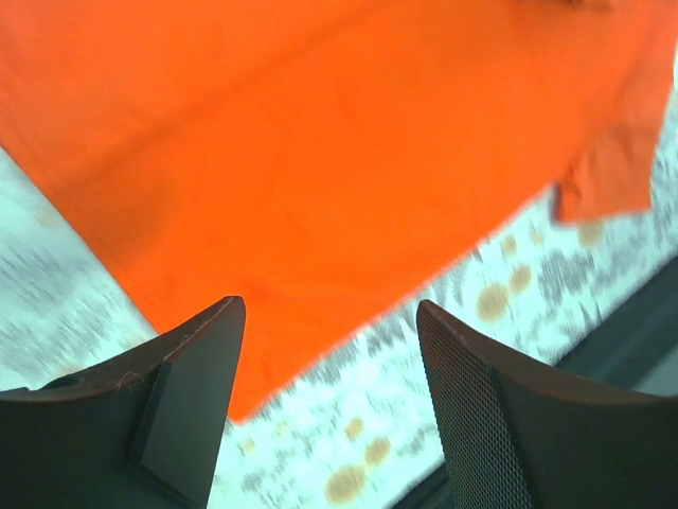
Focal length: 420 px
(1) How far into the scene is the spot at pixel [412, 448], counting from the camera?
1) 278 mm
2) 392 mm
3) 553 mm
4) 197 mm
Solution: 2) 392 mm
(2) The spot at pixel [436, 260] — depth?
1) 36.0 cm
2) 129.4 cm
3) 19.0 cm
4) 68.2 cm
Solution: 1) 36.0 cm
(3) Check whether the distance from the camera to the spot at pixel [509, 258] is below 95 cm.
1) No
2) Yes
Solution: 2) Yes
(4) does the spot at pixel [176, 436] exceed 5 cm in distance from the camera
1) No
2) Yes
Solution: 2) Yes
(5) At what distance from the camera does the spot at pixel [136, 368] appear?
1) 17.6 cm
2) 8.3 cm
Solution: 2) 8.3 cm
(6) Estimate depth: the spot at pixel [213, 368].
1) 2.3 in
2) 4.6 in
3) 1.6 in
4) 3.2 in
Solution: 2) 4.6 in
